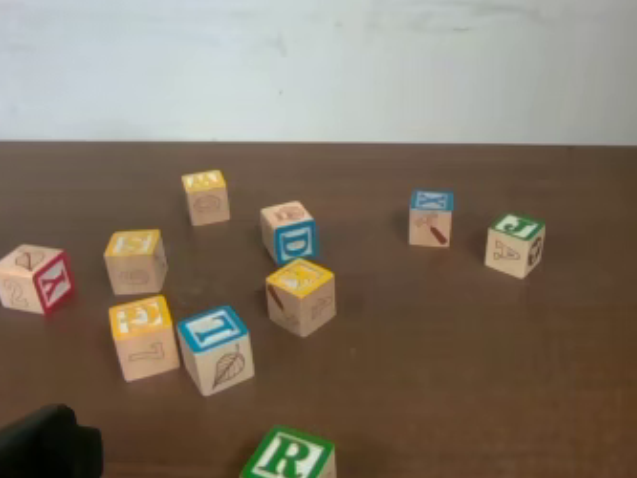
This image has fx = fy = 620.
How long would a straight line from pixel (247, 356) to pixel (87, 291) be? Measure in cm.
14.5
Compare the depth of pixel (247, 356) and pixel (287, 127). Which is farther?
pixel (287, 127)
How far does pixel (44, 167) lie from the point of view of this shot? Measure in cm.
60.1
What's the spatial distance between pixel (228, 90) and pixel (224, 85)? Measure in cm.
0.7
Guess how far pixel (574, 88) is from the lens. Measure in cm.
57.2
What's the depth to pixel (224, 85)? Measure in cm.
60.5
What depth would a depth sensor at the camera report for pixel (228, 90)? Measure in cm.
60.8
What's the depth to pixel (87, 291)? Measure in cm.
42.7
